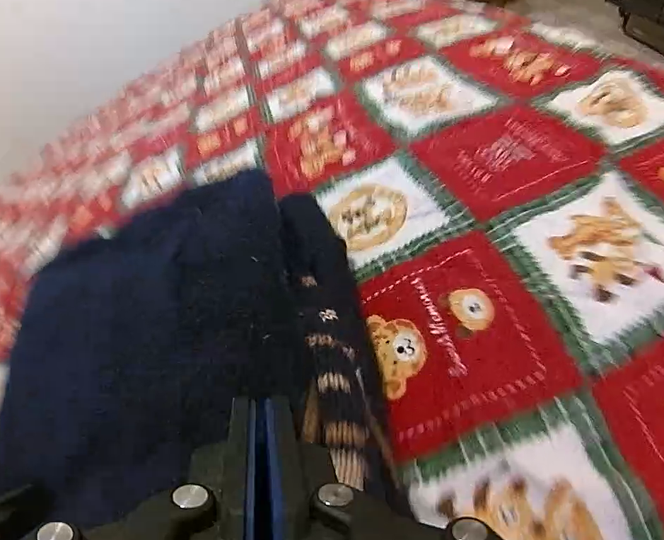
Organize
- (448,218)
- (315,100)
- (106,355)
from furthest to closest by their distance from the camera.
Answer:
(315,100) > (448,218) > (106,355)

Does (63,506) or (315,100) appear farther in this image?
(315,100)

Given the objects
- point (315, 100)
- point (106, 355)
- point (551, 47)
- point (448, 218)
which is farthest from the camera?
point (315, 100)

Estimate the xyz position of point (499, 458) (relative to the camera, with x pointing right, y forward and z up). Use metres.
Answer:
(0.062, 0.136, -0.064)

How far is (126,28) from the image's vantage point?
5.471 feet

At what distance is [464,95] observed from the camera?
1.004 ft

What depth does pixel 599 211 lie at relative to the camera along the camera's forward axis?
18.4 centimetres

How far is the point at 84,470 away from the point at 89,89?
2.144 m

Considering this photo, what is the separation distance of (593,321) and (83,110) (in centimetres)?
223.1

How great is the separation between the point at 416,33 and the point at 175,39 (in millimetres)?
1788

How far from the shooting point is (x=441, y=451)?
14.7cm

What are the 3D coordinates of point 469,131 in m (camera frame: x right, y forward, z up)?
(0.095, 0.272, 0.092)

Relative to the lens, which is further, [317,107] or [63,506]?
[317,107]

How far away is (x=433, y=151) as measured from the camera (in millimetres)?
271

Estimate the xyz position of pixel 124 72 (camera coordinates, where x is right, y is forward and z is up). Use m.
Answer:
(-0.952, 1.770, 0.978)

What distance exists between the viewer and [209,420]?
0.445 feet

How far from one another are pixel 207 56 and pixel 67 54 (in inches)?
53.82

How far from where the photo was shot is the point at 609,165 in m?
0.199

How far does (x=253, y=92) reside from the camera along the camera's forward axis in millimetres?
511

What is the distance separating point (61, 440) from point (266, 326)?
109mm

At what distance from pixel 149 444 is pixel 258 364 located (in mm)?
51

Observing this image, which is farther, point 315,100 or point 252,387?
point 315,100

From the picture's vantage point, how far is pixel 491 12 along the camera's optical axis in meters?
0.426
